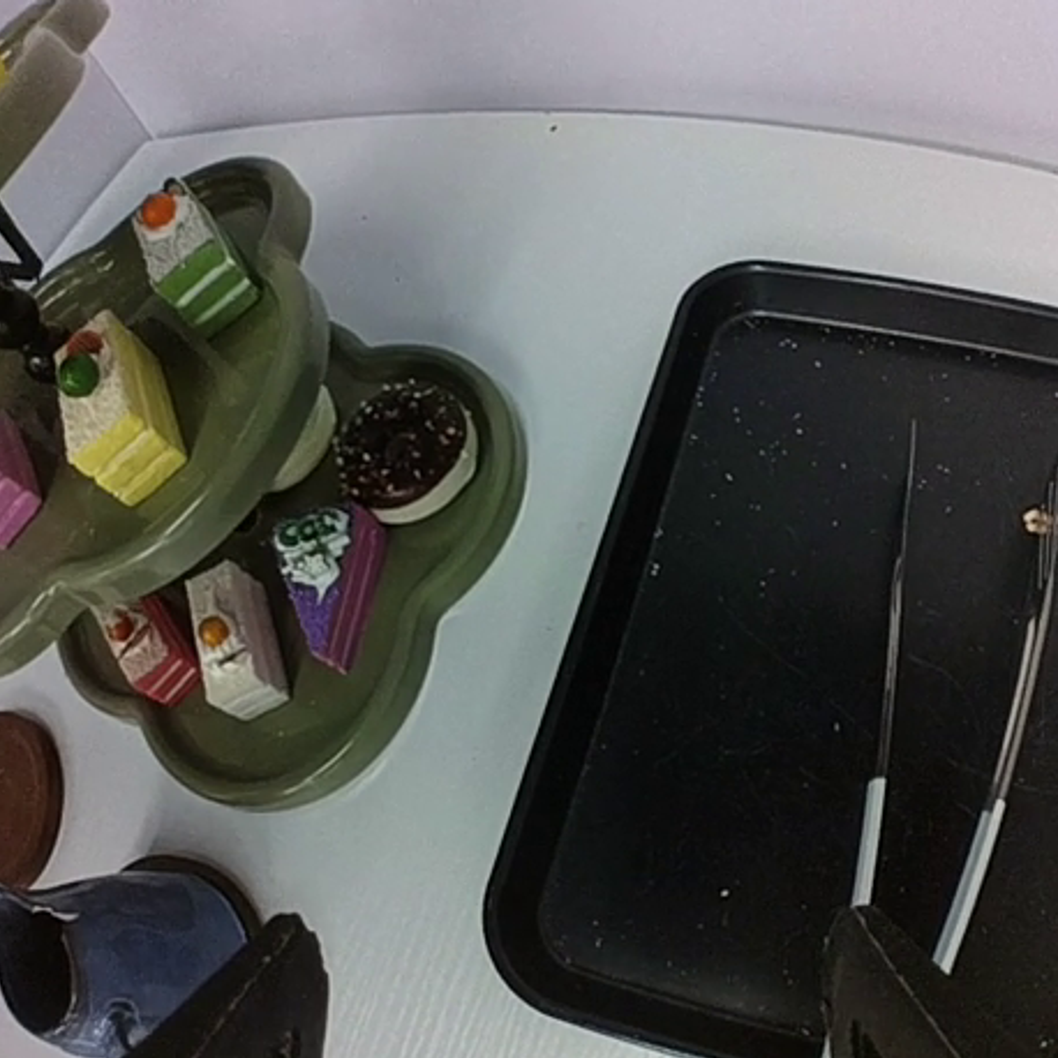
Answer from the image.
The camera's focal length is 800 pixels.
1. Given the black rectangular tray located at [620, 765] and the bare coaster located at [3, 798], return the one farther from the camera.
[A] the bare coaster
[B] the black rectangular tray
A
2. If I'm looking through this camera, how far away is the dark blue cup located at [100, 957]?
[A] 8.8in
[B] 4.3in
A
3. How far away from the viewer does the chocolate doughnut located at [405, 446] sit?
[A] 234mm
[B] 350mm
B
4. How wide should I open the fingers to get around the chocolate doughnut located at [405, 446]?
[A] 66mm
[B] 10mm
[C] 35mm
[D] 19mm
A
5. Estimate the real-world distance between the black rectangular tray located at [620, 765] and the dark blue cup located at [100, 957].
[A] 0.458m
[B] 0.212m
B
